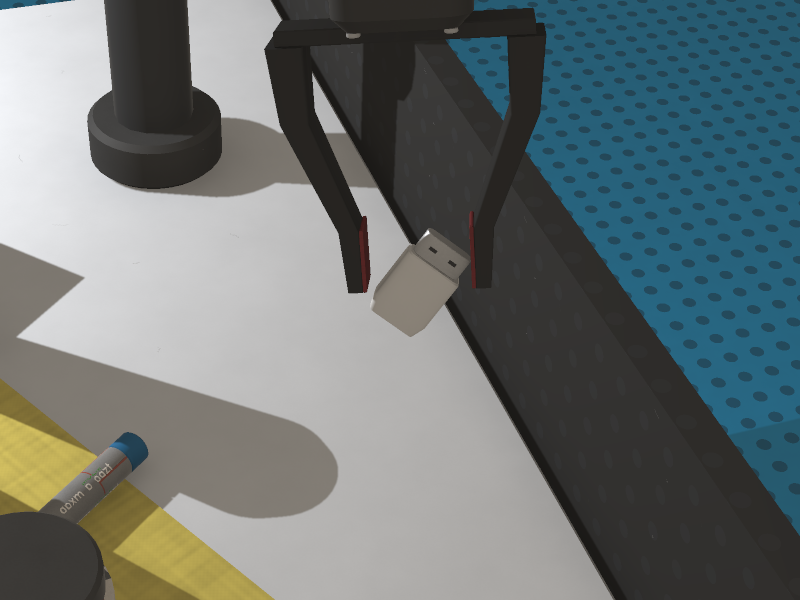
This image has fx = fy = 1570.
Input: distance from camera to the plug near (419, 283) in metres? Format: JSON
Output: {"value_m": 0.591}
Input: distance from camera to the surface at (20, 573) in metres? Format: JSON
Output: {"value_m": 0.629}
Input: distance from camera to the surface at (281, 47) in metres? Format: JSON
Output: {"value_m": 0.558}
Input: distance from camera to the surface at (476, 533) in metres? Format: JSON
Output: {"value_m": 0.829}
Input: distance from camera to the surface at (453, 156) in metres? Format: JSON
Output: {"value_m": 0.936}
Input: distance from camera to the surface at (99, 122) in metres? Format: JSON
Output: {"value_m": 1.052}
